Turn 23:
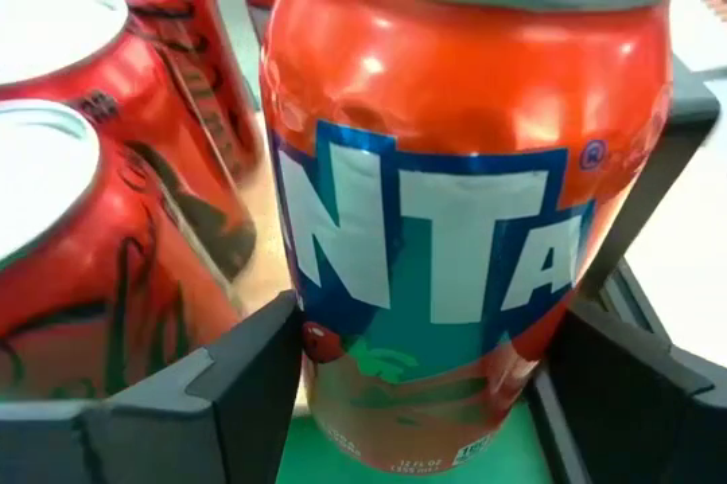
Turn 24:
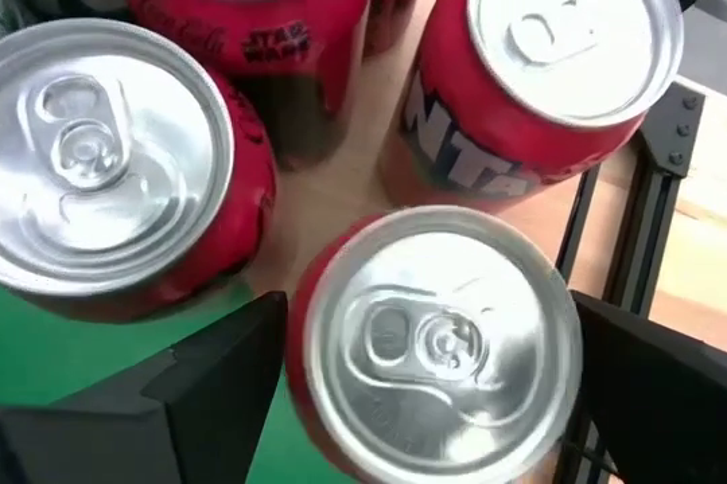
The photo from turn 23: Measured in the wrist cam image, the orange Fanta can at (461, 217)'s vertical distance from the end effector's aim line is 3.8 cm up.
